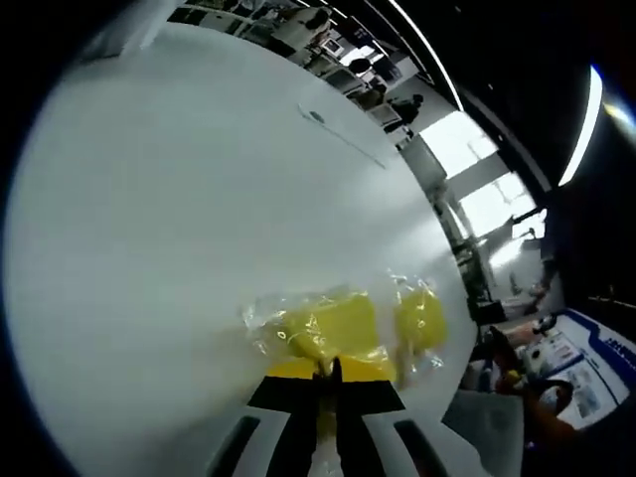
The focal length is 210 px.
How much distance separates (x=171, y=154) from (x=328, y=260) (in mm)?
174

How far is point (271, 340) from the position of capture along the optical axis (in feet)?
0.42

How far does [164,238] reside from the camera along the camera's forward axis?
3.96 inches

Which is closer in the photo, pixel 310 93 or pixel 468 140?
pixel 310 93

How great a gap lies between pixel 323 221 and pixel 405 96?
6227 mm

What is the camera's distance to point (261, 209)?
16.8cm

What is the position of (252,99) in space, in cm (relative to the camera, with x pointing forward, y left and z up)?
(23.3, 11.3, 23.5)

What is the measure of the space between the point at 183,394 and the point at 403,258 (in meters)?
0.34

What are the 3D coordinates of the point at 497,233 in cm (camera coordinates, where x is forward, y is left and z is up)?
(72.5, -76.7, 11.2)

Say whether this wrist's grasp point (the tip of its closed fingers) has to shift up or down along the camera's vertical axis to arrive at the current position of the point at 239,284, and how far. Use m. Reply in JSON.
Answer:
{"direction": "up", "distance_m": 0.033}

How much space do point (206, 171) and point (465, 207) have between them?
4730mm

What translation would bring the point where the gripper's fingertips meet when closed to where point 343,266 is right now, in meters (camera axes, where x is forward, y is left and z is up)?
(0.089, -0.018, 0.041)

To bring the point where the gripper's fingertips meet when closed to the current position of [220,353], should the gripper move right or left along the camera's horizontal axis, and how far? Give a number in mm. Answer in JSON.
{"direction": "left", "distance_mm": 60}

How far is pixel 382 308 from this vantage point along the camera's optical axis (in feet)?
0.76

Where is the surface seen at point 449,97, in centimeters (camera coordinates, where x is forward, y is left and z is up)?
(339.3, -298.2, 393.5)

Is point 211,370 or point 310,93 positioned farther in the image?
point 310,93

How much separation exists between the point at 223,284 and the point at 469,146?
5.26 meters

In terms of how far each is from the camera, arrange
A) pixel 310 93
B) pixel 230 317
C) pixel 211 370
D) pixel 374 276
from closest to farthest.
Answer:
pixel 211 370, pixel 230 317, pixel 374 276, pixel 310 93

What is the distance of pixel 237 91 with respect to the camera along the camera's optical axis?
21.6 cm

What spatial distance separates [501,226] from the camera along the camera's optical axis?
700mm

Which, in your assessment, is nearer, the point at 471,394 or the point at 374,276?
the point at 374,276

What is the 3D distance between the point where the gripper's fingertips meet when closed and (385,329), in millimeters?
120

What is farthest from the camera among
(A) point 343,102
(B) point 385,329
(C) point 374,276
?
(A) point 343,102

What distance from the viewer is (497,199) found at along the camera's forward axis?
10.387 feet

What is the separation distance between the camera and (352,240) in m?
0.25

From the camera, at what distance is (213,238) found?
0.417ft

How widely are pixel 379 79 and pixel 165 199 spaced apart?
12.042 feet
